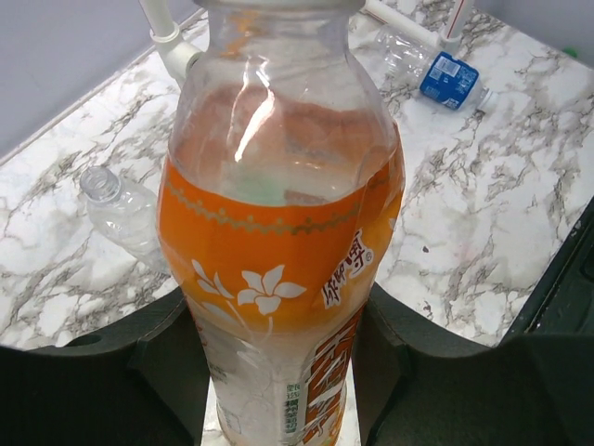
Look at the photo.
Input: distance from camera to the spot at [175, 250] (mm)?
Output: Roughly 75 mm.
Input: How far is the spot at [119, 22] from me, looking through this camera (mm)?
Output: Roughly 582 mm.
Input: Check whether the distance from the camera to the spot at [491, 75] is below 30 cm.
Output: No.
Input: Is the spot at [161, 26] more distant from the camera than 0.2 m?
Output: Yes.
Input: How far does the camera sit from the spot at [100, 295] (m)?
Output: Roughly 0.478 m.
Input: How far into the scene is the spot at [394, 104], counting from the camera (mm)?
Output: Roughly 587 mm.
